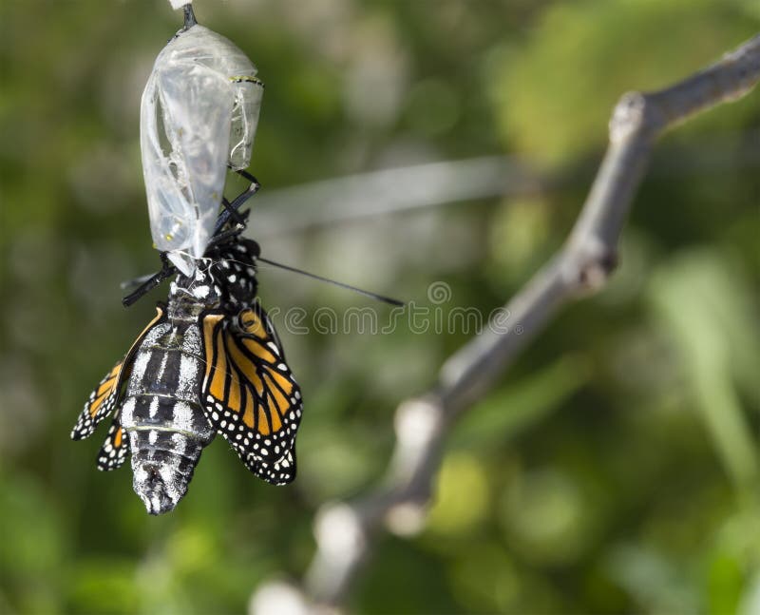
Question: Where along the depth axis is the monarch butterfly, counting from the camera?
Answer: 15.2 centimeters

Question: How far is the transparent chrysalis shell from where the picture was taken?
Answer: 14.3 centimeters

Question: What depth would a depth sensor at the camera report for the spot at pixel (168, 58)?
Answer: 14.2 centimeters

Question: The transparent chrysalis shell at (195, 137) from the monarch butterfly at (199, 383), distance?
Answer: 2.8 centimeters

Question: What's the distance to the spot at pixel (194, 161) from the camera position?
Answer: 14.3 centimeters

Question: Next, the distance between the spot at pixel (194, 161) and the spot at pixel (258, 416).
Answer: 3.3 centimeters

